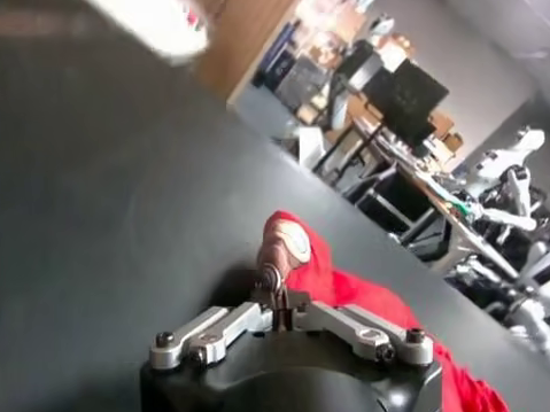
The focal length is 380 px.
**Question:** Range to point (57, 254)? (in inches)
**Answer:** 7.2 inches.

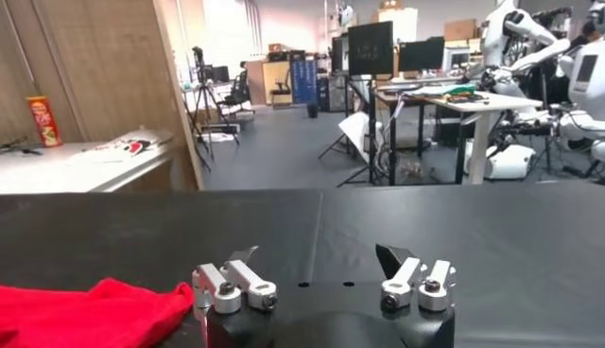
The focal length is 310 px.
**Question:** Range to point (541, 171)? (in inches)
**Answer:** 102.8 inches.

